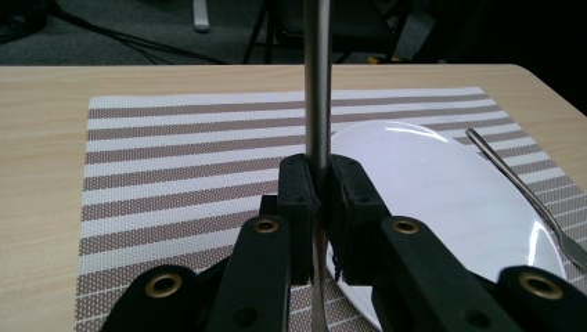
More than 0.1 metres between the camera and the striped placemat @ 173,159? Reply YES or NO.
YES
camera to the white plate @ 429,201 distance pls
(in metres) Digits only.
0.250
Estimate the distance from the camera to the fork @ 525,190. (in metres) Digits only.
0.286
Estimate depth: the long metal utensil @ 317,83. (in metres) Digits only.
0.088
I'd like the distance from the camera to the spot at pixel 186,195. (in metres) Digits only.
0.211
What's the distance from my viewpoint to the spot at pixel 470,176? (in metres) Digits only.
0.273
